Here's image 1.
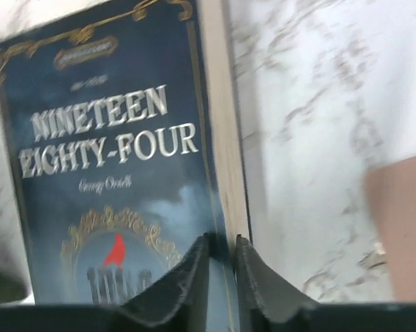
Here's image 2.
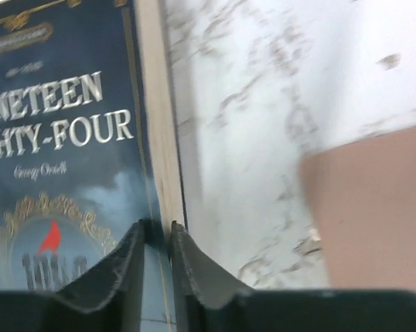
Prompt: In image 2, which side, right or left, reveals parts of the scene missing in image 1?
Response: right

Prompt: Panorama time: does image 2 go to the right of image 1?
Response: yes

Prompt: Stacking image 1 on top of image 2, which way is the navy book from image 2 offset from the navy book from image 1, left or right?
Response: left

